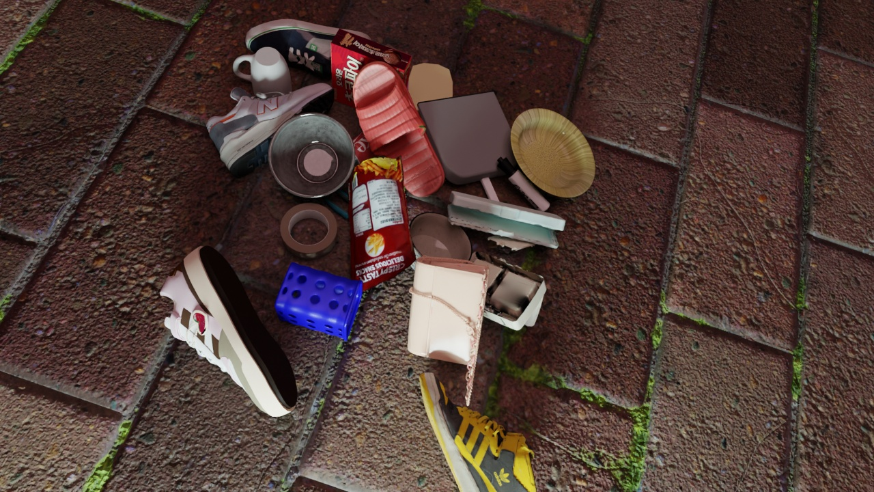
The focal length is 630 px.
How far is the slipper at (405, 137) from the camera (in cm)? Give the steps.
Edge pixels: (364, 64), (426, 196)
Physical size across the line of sight ≈ 24.7 cm
Apparent size = sqrt((426 - 364)^2 + (196 - 64)^2) = 146 px
Depth = focal length * physical size / apparent size = 630 * 24.7 / 146 = 106.6 cm
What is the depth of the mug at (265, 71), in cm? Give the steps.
Edge pixels: (233, 71), (289, 71)
Physical size across the line of sight ≈ 10.3 cm
Apparent size = 289 - 233 = 56 px
Depth = focal length * physical size / apparent size = 630 * 10.3 / 56 = 115.9 cm
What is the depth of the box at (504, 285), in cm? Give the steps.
Edge pixels: (469, 258), (546, 290)
Physical size across the line of sight ≈ 13.9 cm
Apparent size = sqrt((546 - 469)^2 + (290 - 258)^2) = 83 px
Depth = focal length * physical size / apparent size = 630 * 13.9 / 83 = 105.5 cm
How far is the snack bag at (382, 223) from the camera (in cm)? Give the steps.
Edge pixels: (372, 157), (375, 286)
Physical size across the line of sight ≈ 21.1 cm
Apparent size = sqrt((375 - 372)^2 + (286 - 157)^2) = 129 px
Depth = focal length * physical size / apparent size = 630 * 21.1 / 129 = 103.0 cm
